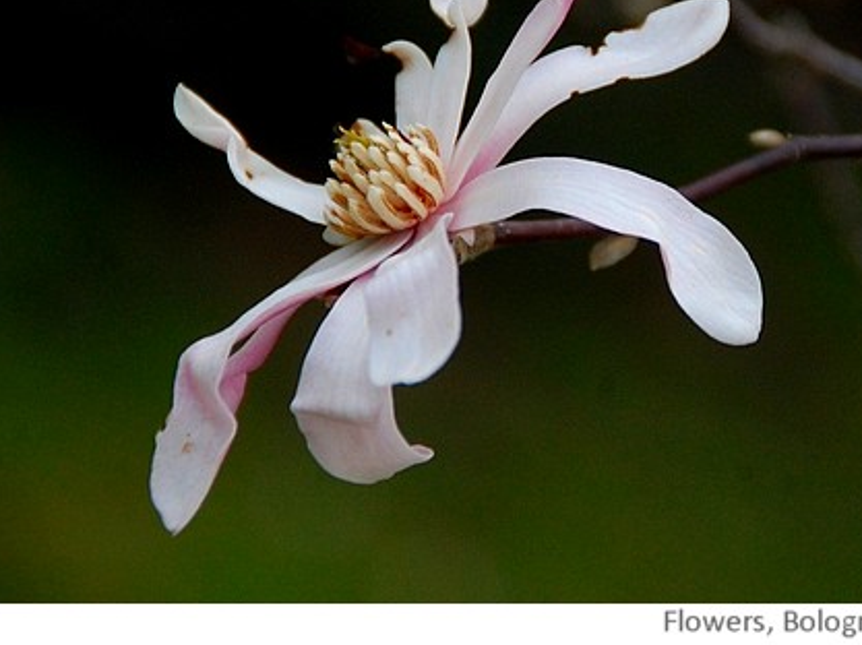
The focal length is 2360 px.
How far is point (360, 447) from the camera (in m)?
0.285
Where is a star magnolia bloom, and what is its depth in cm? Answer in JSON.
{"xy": [431, 211], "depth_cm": 31.4}
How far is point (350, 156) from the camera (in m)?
0.322
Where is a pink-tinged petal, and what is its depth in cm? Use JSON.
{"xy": [536, 19], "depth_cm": 30.5}
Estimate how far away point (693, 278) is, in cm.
28.7
